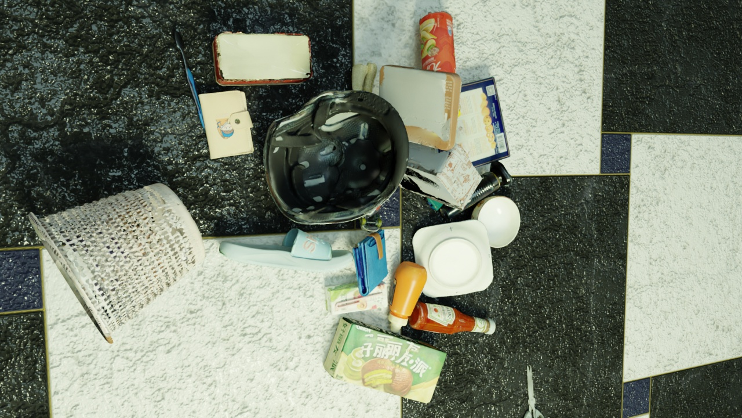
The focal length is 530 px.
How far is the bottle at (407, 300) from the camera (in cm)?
111.1
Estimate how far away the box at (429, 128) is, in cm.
99.2
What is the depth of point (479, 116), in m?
1.119
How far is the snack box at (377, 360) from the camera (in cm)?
110.2
